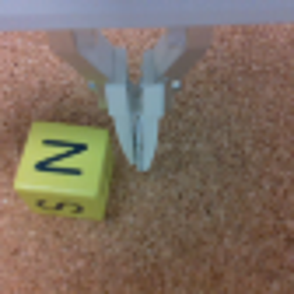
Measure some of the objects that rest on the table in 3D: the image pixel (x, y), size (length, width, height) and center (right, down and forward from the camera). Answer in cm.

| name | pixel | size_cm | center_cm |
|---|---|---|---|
| yellow letter cube | [64, 169] | [3.5, 3.3, 3.7] | [-3.5, 1.3, 17.2] |

